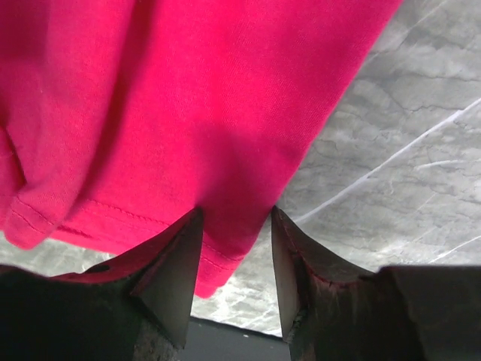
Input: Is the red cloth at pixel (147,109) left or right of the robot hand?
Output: left
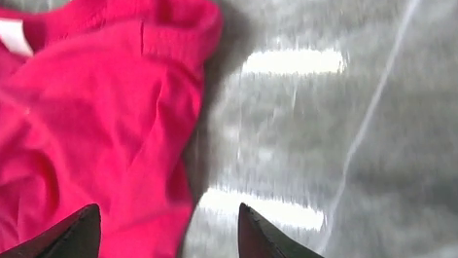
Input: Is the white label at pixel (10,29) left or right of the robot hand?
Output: left
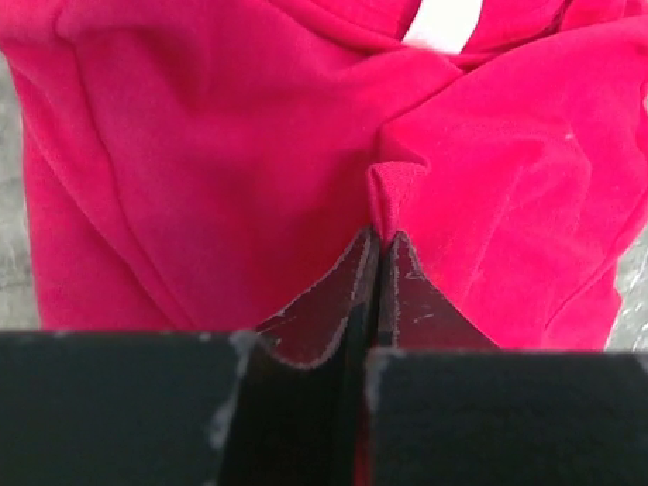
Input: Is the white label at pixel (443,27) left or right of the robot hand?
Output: right
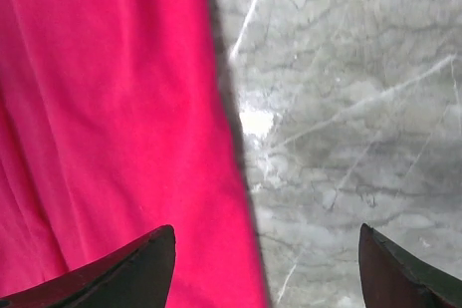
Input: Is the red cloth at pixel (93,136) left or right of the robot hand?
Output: left
